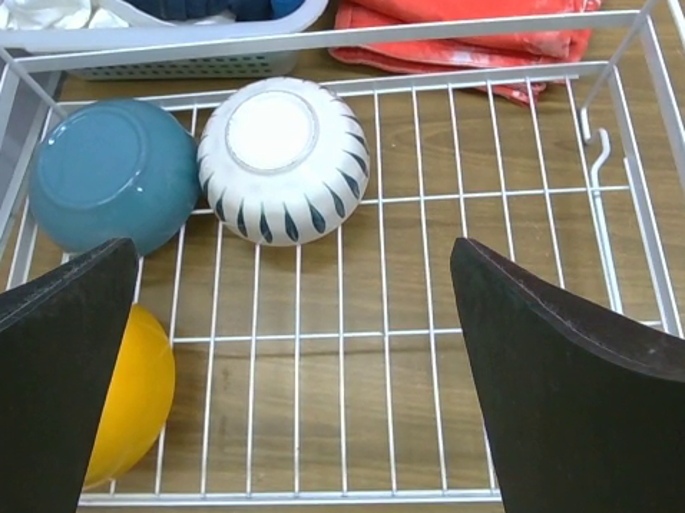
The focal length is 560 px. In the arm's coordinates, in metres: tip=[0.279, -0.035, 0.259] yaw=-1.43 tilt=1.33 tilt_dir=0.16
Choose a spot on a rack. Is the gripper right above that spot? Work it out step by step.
Rack: at (327, 390)
Going straight down, the gripper lands at: (338, 373)
Offset right in the picture: about -0.007 m
Offset up in the picture: about -0.010 m
Picture right, in the arm's axes = (cos(yaw), sin(yaw)) = (cos(-1.43), sin(-1.43)) = (0.140, -0.990)
Picture up, in the arm's axes = (-sin(yaw), cos(yaw)) = (0.990, 0.140)
Move = offset right * picture right + offset up * picture up = -0.007 * (0.140, -0.990) + (-0.010) * (0.990, 0.140) = (-0.011, 0.006) m
New position = tip + move = (0.279, -0.035) + (-0.011, 0.006) = (0.268, -0.029) m
Distance to move = sqrt((-0.011)^2 + 0.006^2) = 0.013 m
Lined up (within 0.02 m)? 0.013 < 0.02, so yes
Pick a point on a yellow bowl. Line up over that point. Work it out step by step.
Yellow bowl: at (138, 401)
Going straight down, the gripper lands at: (338, 373)
Offset right in the picture: about -0.104 m
Offset up in the picture: about -0.023 m
Picture right, in the arm's axes = (cos(yaw), sin(yaw)) = (cos(-1.43), sin(-1.43)) = (0.140, -0.990)
Picture up, in the arm's axes = (-sin(yaw), cos(yaw)) = (0.990, 0.140)
Move = offset right * picture right + offset up * picture up = -0.104 * (0.140, -0.990) + (-0.023) * (0.990, 0.140) = (-0.037, 0.100) m
New position = tip + move = (0.279, -0.035) + (-0.037, 0.100) = (0.242, 0.065) m
Distance to move = sqrt((-0.037)^2 + 0.100^2) = 0.107 m
Lined up to begin with (within 0.02 m)? 0.107 >= 0.02, so no
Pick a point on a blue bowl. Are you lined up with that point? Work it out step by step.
Blue bowl: at (113, 175)
Going straight down, the gripper lands at: (338, 373)
Offset right in the picture: about -0.130 m
Offset up in the picture: about 0.105 m
Picture right, in the arm's axes = (cos(yaw), sin(yaw)) = (cos(-1.43), sin(-1.43)) = (0.140, -0.990)
Picture up, in the arm's axes = (-sin(yaw), cos(yaw)) = (0.990, 0.140)
Move = offset right * picture right + offset up * picture up = -0.130 * (0.140, -0.990) + 0.105 * (0.990, 0.140) = (0.086, 0.143) m
New position = tip + move = (0.279, -0.035) + (0.086, 0.143) = (0.365, 0.108) m
Distance to move = sqrt(0.086^2 + 0.143^2) = 0.167 m
Lined up (within 0.02 m)? 0.167 >= 0.02, so no
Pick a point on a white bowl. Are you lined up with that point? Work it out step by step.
White bowl: at (281, 151)
Going straight down, the gripper lands at: (338, 373)
Offset right in the picture: about -0.025 m
Offset up in the picture: about 0.111 m
Picture right, in the arm's axes = (cos(yaw), sin(yaw)) = (cos(-1.43), sin(-1.43)) = (0.140, -0.990)
Picture up, in the arm's axes = (-sin(yaw), cos(yaw)) = (0.990, 0.140)
Move = offset right * picture right + offset up * picture up = -0.025 * (0.140, -0.990) + 0.111 * (0.990, 0.140) = (0.106, 0.040) m
New position = tip + move = (0.279, -0.035) + (0.106, 0.040) = (0.385, 0.005) m
Distance to move = sqrt(0.106^2 + 0.040^2) = 0.113 m
Lined up (within 0.02 m)? 0.113 >= 0.02, so no
